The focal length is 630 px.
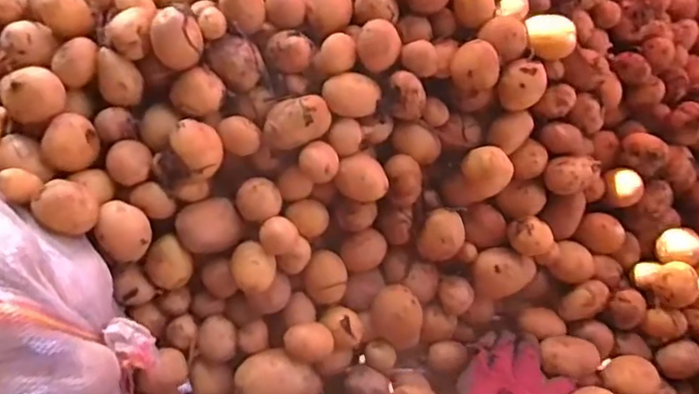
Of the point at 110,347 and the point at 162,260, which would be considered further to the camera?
the point at 162,260

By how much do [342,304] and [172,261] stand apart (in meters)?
0.172

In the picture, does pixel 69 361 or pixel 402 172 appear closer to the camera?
pixel 69 361

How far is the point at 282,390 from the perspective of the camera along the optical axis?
1.893 feet

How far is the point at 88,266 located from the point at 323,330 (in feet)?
0.705

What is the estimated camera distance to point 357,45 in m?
0.588

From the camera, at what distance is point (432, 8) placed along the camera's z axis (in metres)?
0.601

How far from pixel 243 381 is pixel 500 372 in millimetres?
237

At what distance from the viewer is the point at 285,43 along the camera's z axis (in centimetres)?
57.6

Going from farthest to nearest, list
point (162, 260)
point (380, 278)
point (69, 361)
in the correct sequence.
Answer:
point (380, 278) > point (162, 260) > point (69, 361)

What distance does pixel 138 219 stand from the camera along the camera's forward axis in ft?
1.813

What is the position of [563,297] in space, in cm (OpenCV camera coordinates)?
(22.5, 10.5, 66.8)

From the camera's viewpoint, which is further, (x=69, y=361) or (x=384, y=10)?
(x=384, y=10)

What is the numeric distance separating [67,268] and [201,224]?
0.128 metres

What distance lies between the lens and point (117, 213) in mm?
543

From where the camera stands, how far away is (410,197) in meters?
0.609

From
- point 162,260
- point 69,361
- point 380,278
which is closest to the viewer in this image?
point 69,361

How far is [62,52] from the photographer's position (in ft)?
1.828

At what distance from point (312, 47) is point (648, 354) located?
45.8 cm

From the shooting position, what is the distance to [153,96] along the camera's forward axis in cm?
59.0

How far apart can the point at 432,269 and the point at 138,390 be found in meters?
0.301

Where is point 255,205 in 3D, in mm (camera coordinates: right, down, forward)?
(-86, 8, 579)

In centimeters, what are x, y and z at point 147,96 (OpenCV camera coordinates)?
(-18.9, -9.4, 59.1)
